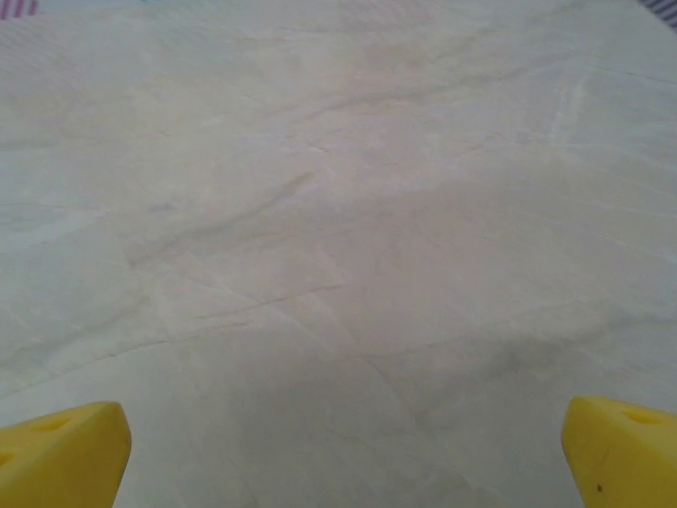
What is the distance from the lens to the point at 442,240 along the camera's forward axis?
19.0 centimetres

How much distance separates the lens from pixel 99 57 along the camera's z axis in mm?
316

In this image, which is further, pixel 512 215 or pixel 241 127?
pixel 241 127

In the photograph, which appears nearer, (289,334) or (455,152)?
(289,334)

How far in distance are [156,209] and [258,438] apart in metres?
0.128

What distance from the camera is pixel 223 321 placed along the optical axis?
0.567ft

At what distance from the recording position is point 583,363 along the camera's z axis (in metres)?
0.152

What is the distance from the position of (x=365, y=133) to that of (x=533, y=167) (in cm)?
8.9

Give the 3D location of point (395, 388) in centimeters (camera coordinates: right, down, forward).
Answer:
(2.0, 4.7, 15.1)

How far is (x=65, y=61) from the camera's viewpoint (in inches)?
12.45

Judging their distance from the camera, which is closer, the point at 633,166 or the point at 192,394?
the point at 192,394

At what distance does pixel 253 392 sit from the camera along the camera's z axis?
0.154 meters

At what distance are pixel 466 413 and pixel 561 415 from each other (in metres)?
0.031

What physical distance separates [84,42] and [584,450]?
40.3 cm

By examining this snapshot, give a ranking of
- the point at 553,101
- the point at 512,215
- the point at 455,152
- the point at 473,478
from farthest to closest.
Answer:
the point at 553,101
the point at 455,152
the point at 512,215
the point at 473,478

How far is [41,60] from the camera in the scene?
1.051 ft

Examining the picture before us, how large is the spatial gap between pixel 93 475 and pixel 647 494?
9.8 centimetres

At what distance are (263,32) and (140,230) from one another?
19.4cm

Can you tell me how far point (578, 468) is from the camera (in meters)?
0.088

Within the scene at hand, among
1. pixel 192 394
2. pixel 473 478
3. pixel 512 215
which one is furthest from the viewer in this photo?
pixel 512 215

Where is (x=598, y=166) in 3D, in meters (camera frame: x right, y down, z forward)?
(0.127, -0.043, 0.211)

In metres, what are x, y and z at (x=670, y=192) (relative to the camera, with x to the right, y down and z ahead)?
(0.152, -0.028, 0.197)

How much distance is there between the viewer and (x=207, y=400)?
15.3 centimetres
